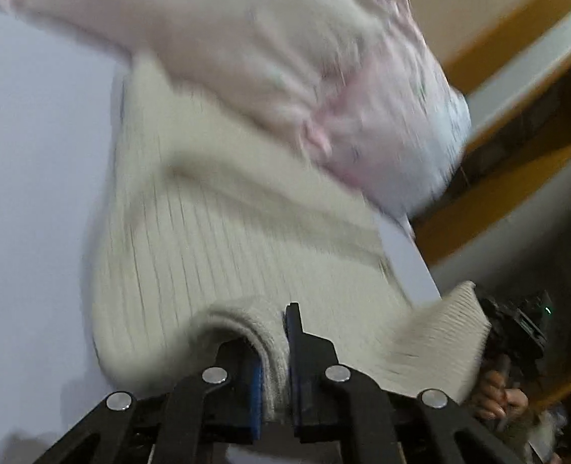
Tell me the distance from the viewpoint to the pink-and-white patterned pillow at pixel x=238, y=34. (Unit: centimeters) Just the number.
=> 33.6
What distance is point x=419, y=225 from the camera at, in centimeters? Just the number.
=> 214.3
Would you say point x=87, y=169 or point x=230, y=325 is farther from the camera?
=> point x=87, y=169
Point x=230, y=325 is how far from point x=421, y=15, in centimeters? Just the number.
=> 81.8
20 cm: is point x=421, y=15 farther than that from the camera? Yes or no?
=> yes
